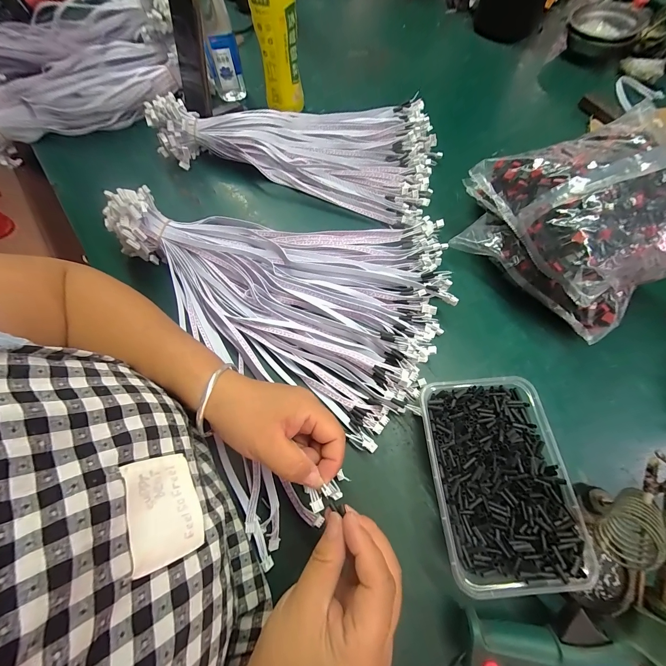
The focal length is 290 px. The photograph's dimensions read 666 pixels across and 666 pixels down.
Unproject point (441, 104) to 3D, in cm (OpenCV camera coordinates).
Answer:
(23.2, -48.8, 61.7)

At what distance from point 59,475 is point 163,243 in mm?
288

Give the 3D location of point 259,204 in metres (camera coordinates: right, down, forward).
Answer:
(-0.114, -0.200, 0.450)

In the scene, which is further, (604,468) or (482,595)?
(604,468)

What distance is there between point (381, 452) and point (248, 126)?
494 mm

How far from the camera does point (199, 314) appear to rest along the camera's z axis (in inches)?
13.74

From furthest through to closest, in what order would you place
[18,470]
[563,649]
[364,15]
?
[364,15] > [563,649] > [18,470]

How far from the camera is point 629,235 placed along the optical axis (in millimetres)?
260

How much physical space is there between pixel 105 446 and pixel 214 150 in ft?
1.52

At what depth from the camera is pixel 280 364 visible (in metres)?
0.33

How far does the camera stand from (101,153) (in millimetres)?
510

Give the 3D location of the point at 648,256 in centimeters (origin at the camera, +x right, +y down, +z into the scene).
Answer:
(28.4, -6.8, 26.0)

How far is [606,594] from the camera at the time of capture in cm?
24.1

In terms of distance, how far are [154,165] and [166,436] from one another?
48.2 centimetres

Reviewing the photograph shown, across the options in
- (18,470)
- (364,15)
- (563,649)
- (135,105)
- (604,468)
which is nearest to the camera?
(18,470)

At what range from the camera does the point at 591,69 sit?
55.9 cm

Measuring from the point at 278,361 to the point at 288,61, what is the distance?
0.47m

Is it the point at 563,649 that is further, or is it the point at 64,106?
the point at 64,106

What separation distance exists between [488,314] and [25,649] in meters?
0.42

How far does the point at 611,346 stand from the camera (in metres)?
0.33

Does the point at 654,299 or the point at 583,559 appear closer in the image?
the point at 583,559

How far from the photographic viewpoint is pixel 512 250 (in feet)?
1.11

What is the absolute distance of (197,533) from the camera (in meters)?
0.18
